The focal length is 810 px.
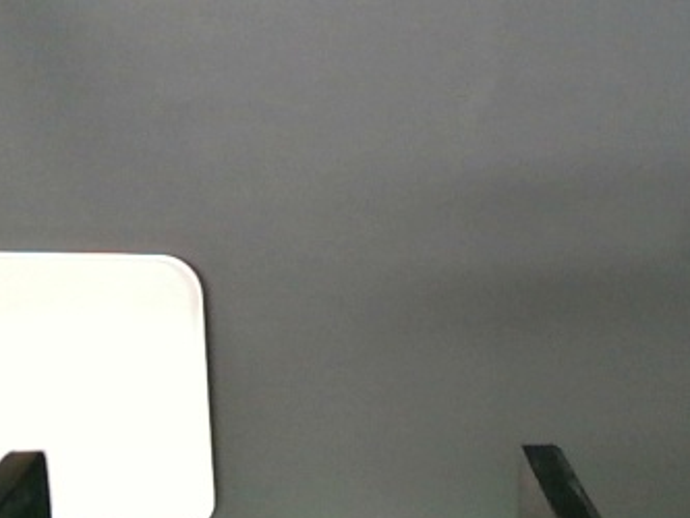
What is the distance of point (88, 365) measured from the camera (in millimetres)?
671

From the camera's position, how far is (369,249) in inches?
24.68

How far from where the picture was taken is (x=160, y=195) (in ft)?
2.036

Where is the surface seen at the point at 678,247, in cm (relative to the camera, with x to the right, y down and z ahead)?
(25.4, -0.9, 61.3)

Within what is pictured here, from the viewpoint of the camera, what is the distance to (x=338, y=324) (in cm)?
65.0

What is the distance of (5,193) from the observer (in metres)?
0.624

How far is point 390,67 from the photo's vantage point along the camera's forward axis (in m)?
0.578

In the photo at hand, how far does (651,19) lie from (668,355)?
26.2 centimetres

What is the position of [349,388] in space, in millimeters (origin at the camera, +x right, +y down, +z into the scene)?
(3, 105, 668)

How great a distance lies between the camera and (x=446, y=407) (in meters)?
0.669

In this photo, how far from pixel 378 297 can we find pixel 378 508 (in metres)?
0.194

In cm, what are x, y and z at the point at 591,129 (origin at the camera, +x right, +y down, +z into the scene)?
(18.1, -9.6, 58.6)

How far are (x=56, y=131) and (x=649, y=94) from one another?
1.451 ft

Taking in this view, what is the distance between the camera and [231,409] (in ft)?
2.232

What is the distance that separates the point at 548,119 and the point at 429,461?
0.299 m

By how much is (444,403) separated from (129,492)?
284mm

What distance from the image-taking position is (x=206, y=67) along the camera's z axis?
22.97 inches

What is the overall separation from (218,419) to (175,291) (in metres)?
0.120
